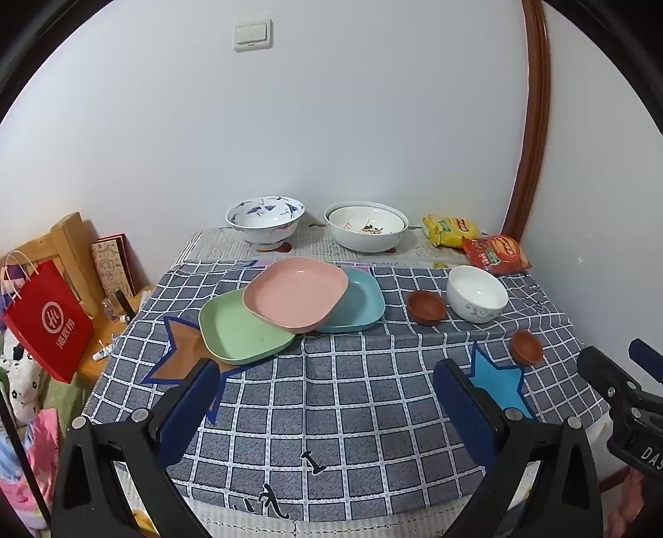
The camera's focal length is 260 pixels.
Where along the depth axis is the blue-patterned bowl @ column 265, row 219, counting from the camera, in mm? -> about 616 millimeters
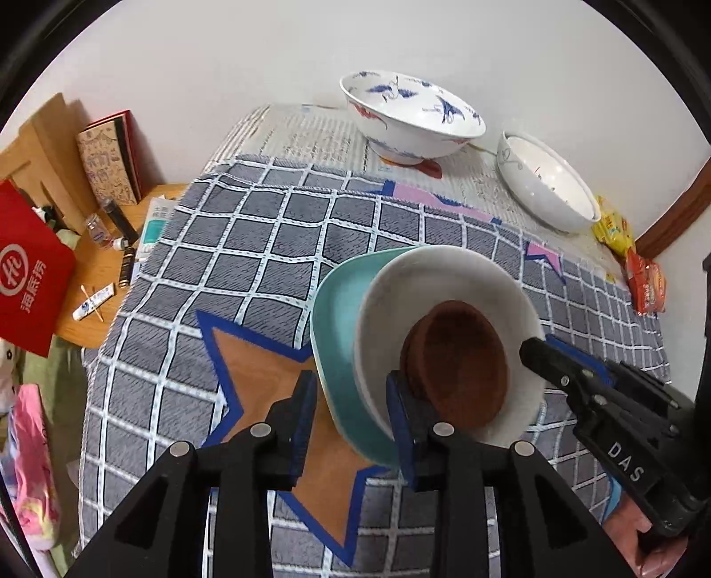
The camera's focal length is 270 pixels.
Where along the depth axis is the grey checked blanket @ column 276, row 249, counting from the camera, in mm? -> about 207 millimeters
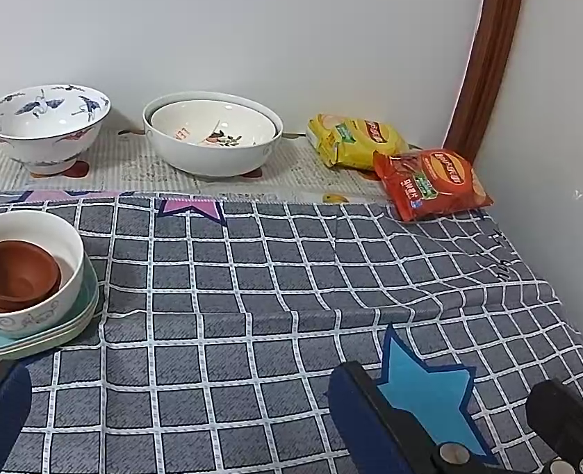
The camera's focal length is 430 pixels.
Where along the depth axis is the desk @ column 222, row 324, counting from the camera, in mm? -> about 359 millimeters
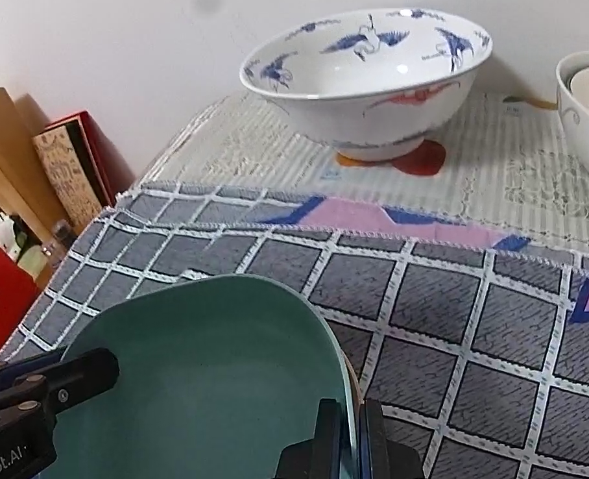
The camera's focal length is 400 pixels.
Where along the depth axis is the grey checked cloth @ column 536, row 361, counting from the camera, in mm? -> about 153 millimeters
